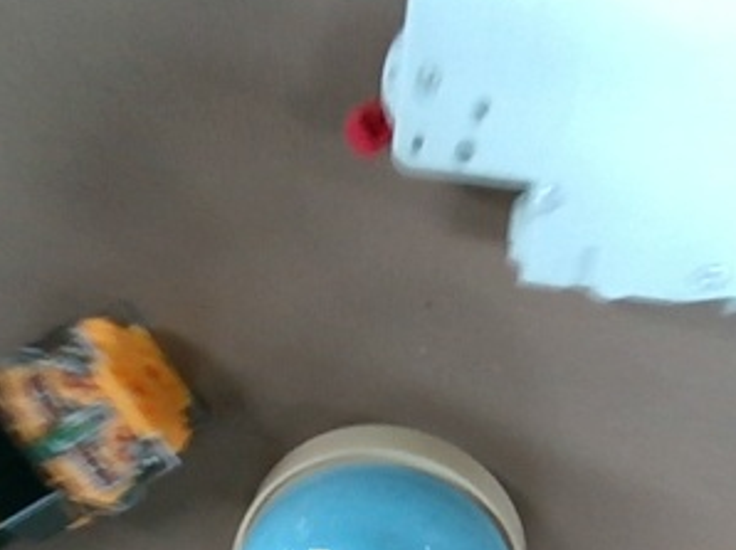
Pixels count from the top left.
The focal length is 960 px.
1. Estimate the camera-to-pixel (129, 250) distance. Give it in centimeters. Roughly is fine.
around 20 centimeters
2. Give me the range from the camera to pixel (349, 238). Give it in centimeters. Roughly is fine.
around 20 centimeters
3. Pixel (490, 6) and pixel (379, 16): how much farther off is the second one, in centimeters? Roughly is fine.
around 4 centimeters
